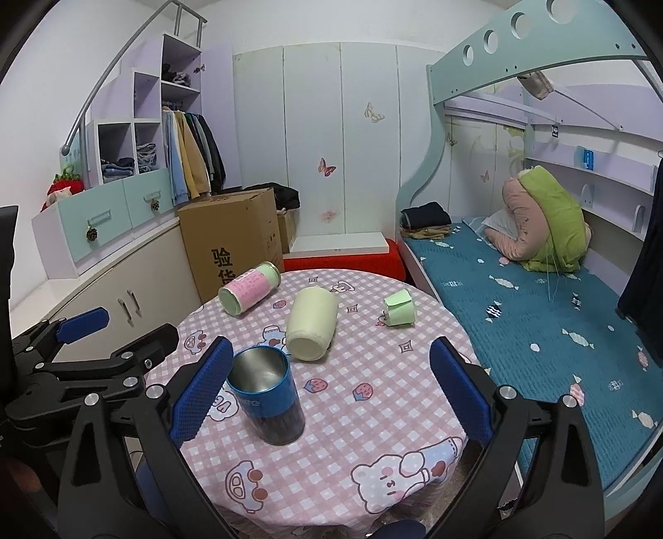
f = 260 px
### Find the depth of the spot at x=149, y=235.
Depth: 0.955 m.

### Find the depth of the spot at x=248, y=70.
Depth: 1.349 m.

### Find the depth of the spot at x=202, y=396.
Depth: 0.078 m.

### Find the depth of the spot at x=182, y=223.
Depth: 1.124 m.

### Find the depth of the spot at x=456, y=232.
Depth: 1.666 m.

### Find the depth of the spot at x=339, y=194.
Depth: 1.771 m.

